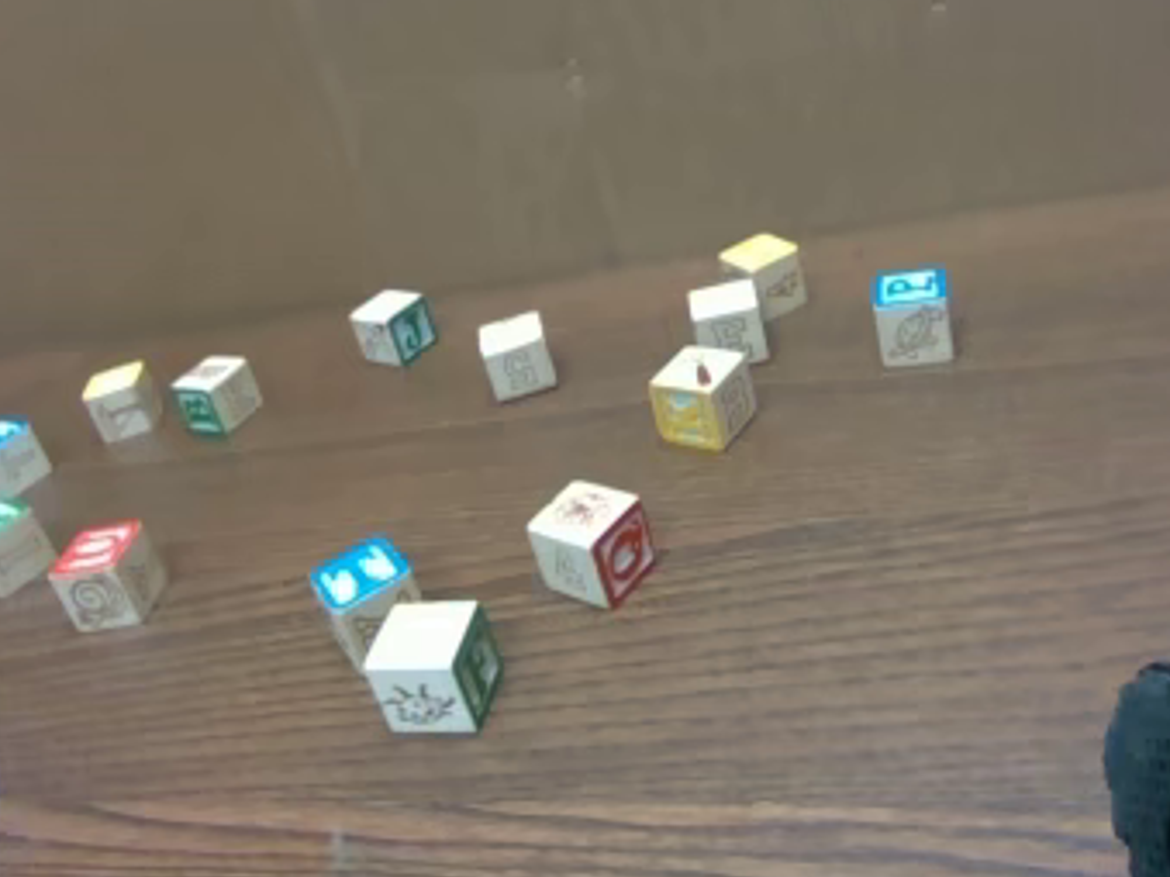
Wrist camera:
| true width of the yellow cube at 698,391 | 41 mm. |
